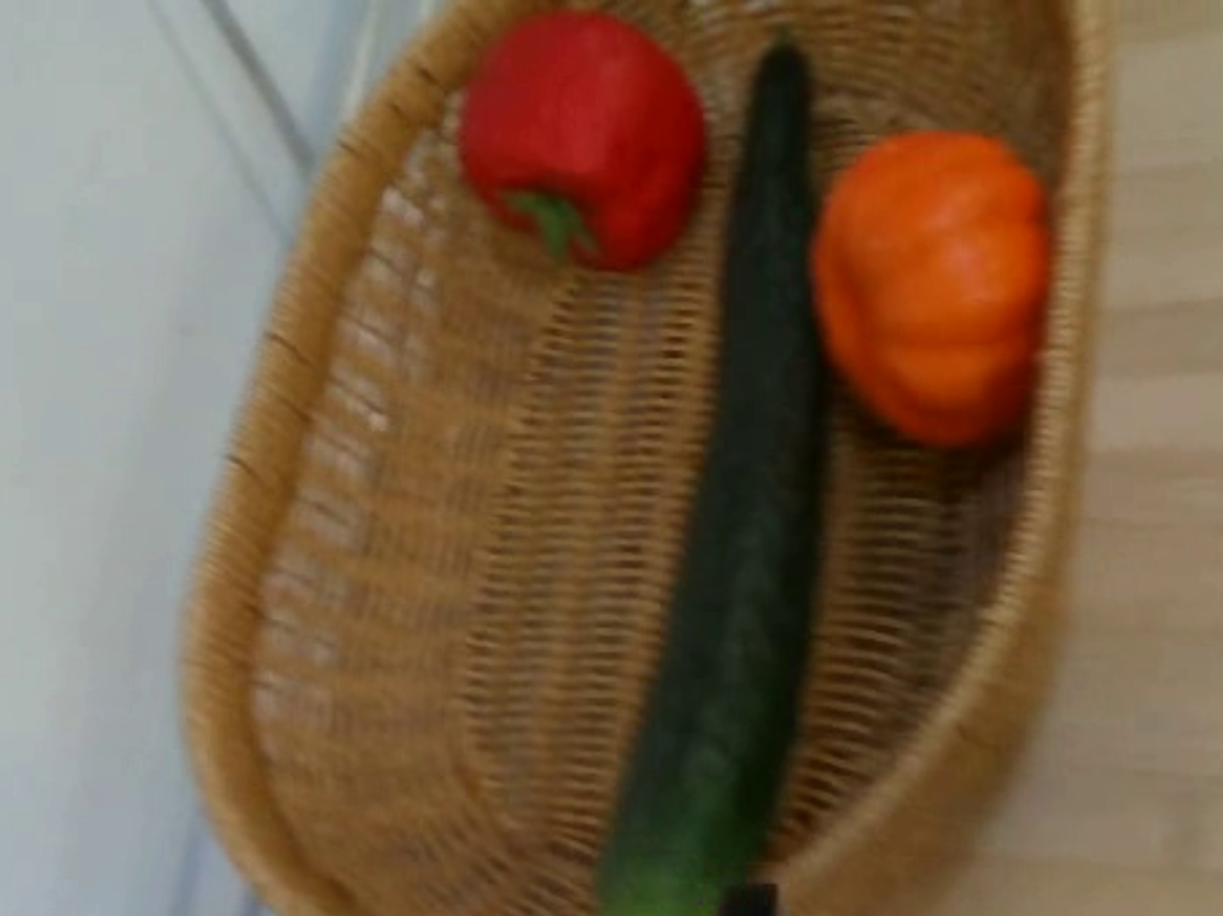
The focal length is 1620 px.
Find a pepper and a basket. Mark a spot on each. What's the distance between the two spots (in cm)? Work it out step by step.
Pepper: pixel (583, 122), depth ≈ 50.5 cm
Basket: pixel (459, 483), depth ≈ 54.6 cm
Offset across the image ≈ 11.8 cm
Depth offset = 54.6 - 50.5 = 4.1 cm
Straight-line distance = sqrt(offset across the image^2 + depth offset^2) = sqrt(11.8^2 + 4.1^2) = 12.5 cm
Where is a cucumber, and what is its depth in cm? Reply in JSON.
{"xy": [709, 755], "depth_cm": 36.7}
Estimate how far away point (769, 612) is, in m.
0.398
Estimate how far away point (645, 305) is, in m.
0.551
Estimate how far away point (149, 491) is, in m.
0.623
